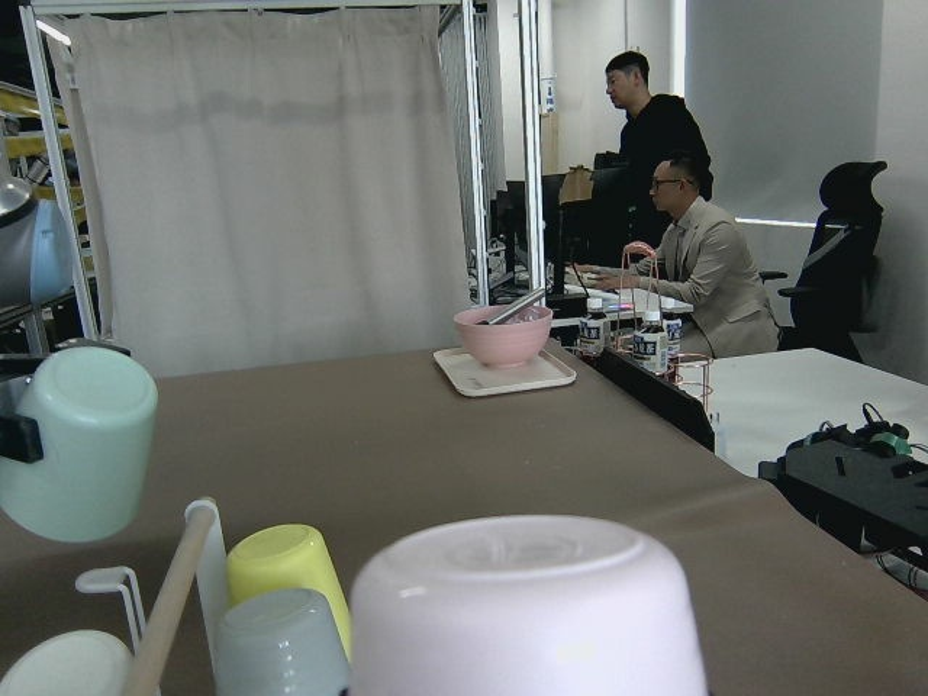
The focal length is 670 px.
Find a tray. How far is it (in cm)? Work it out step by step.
Pixel: (471, 377)
Edge pixels: (444, 372), (574, 372)
Apparent size = 574 − 444 = 130 px
True size ≈ 24.9 cm
Distance from the camera = focal length × true size ÷ apparent size = 670 × 24.9 ÷ 130 = 128.3 cm
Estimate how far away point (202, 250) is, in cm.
193.4
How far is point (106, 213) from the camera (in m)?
1.876
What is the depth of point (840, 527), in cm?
69.4
